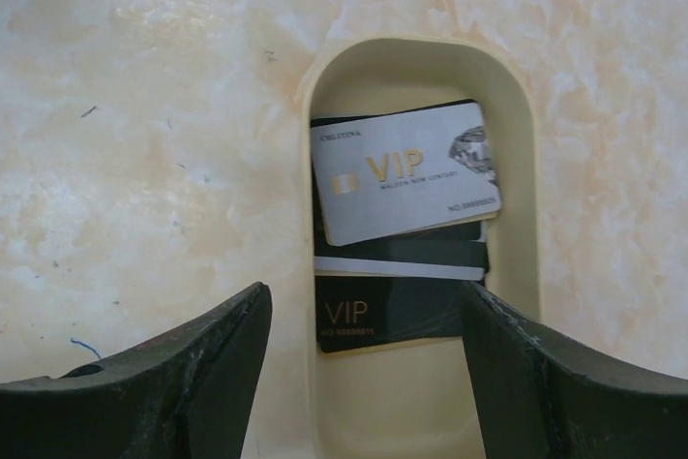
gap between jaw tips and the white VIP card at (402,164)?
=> 2.8 inches
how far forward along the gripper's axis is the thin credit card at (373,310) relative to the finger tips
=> 0.7 inches
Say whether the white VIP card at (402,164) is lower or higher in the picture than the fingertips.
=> higher
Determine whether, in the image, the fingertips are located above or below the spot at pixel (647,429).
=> above
